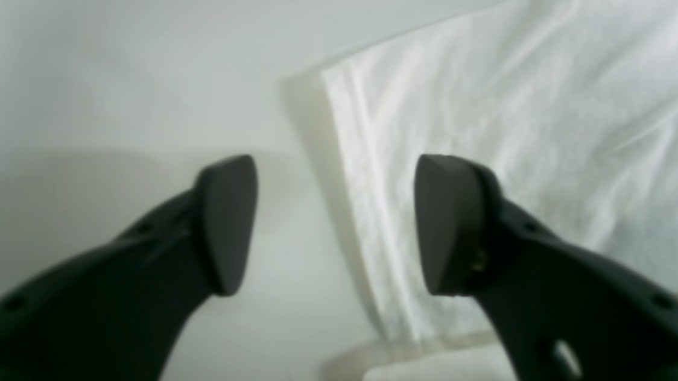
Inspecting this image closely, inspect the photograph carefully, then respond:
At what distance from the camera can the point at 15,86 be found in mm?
177

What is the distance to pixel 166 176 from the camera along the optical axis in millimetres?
176

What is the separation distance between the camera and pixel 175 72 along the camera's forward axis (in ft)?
0.565

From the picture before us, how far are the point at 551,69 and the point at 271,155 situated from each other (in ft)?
0.462

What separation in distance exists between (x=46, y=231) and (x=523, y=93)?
0.852 ft

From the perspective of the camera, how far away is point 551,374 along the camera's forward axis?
0.065m

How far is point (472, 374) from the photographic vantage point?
0.164 metres

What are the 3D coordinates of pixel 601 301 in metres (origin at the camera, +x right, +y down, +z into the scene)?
(0.045, 0.019, 0.055)

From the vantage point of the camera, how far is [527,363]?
0.071 metres

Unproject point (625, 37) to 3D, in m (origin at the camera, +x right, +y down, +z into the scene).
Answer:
(0.132, -0.071, 0.147)

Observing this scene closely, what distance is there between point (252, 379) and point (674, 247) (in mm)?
224

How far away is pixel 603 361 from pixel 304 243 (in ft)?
0.434

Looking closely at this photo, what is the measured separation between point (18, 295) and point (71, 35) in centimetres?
18.0

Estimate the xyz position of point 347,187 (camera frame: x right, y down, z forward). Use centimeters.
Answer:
(0.4, -0.1, 16.6)

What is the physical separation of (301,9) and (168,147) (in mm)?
99

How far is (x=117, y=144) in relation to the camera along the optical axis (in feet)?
0.579

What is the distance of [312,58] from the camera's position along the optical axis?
0.541 feet

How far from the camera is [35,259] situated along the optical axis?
0.600 feet
